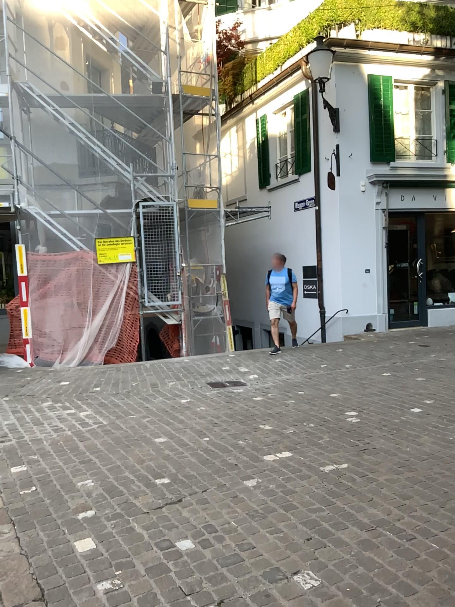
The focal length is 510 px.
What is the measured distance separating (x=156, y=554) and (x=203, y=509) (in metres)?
0.49

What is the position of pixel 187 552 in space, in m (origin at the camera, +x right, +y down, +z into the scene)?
(-0.19, 1.22, 2.41)

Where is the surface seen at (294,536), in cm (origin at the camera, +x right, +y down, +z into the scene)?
(33, 119, 251)

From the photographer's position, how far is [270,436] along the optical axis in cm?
411

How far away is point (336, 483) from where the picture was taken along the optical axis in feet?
10.2

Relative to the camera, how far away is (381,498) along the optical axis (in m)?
2.88

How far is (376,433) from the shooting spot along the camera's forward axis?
4.07 m

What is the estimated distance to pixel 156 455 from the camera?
12.3 feet

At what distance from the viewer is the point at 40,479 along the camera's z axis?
3404 millimetres

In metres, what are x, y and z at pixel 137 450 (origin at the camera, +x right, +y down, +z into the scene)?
(-0.69, 1.18, 3.89)

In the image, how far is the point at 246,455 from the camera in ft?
12.1

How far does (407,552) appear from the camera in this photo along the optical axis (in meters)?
2.30

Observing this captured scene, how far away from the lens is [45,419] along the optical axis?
16.1 feet

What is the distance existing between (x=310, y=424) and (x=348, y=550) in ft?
6.77
